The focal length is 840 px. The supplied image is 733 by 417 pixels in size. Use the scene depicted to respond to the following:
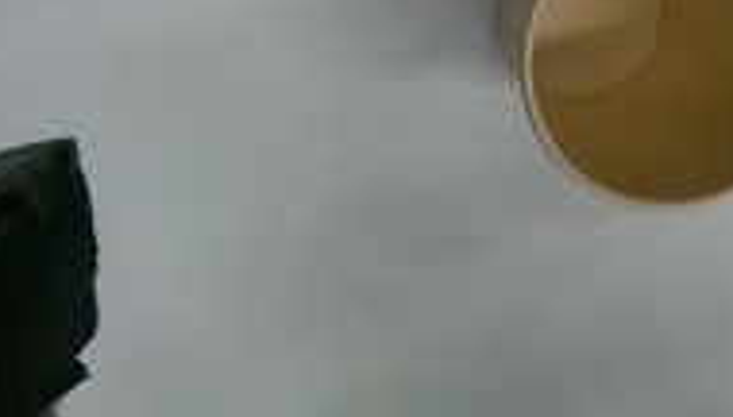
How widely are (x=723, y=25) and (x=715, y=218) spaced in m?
0.087

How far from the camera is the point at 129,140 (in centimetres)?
25.6

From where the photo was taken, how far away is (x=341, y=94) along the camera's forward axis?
25.5cm

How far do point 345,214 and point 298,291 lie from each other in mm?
31

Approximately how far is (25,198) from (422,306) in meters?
0.212

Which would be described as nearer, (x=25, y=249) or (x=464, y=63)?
(x=25, y=249)

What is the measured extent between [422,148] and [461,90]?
0.87 inches

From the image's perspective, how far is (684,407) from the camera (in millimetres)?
309

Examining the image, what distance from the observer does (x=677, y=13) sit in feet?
0.779

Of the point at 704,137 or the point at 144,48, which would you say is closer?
the point at 704,137

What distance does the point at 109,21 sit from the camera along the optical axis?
24.2 centimetres

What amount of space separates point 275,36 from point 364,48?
2.7cm

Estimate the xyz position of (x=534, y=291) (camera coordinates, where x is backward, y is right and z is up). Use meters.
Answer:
(-0.286, 0.058, -0.028)

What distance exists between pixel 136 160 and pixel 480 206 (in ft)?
0.357

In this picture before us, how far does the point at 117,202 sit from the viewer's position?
10.35 inches

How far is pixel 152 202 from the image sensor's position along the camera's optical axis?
0.865 feet

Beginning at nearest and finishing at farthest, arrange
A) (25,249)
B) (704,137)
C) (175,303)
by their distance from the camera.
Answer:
1. (25,249)
2. (704,137)
3. (175,303)

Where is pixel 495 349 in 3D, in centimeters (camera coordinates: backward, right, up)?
(-29.3, 4.5, -4.9)

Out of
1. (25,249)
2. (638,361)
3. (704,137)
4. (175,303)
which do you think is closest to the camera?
(25,249)

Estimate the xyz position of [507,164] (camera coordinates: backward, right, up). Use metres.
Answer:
(-0.268, 0.046, 0.015)

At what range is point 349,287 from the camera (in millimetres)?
280

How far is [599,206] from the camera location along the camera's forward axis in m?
0.276

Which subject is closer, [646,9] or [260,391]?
[646,9]
